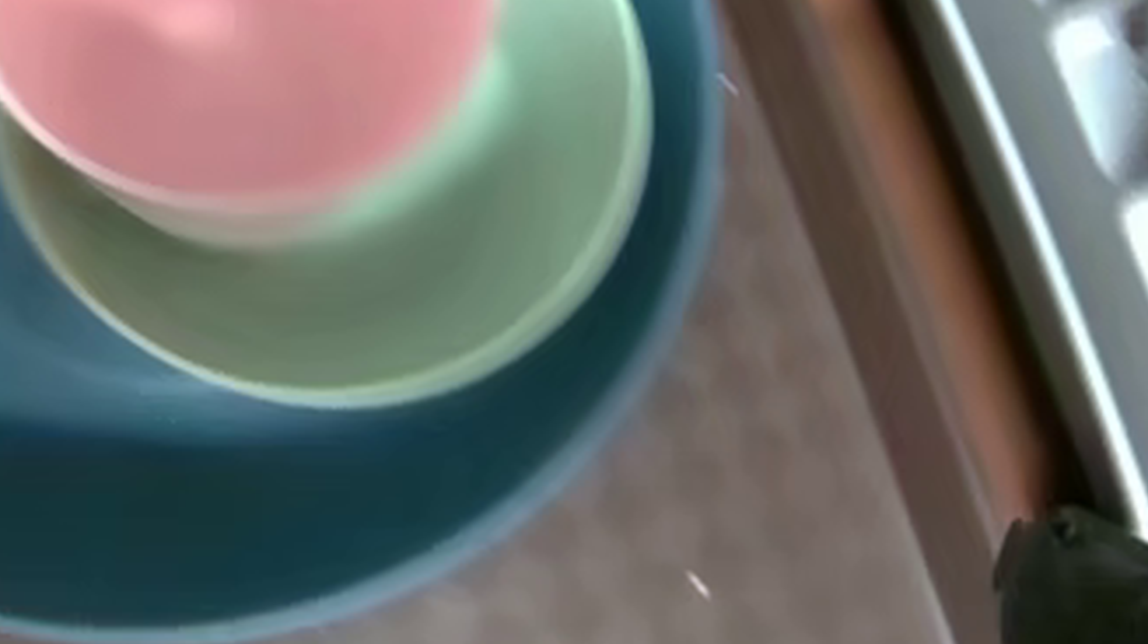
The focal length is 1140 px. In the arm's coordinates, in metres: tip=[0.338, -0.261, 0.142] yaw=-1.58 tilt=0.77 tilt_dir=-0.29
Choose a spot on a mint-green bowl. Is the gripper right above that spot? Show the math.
Mint-green bowl: at (362, 316)
Going straight down, the gripper lands at: (295, 532)
Gap right in the image ≈ 0.011 m
Gap up in the image ≈ 0.038 m
Image right, in the arm's axes = (cos(yaw), sin(yaw)) = (cos(-1.58), sin(-1.58)) = (-0.009, -1.000)
Image up, in the arm's axes = (-sin(yaw), cos(yaw)) = (1.000, -0.009)
Move = gap right × image right + gap up × image up = 0.011 × (-0.009, -1.000) + 0.038 × (1.000, -0.009) = (0.038, -0.011) m
Goal = tip + move = (0.338, -0.261) + (0.038, -0.011) = (0.376, -0.272) m
Distance to move = √(0.038² + (-0.011)²) = 0.040 m
Lined up (within 0.02 m)? 0.040 ≥ 0.02, so no
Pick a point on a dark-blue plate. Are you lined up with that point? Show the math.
Dark-blue plate: at (152, 509)
Going straight down, the gripper lands at: (295, 532)
Gap right in the image ≈ -0.025 m
Gap up in the image ≈ 0.003 m
Image right, in the arm's axes = (cos(yaw), sin(yaw)) = (cos(-1.58), sin(-1.58)) = (-0.009, -1.000)
Image up, in the arm's axes = (-sin(yaw), cos(yaw)) = (1.000, -0.009)
Move = gap right × image right + gap up × image up = -0.025 × (-0.009, -1.000) + 0.003 × (1.000, -0.009) = (0.003, 0.025) m
Goal = tip + move = (0.338, -0.261) + (0.003, 0.025) = (0.341, -0.236) m
Distance to move = √(0.003² + 0.025²) = 0.025 m
Lined up (within 0.02 m)? 0.025 ≥ 0.02, so no
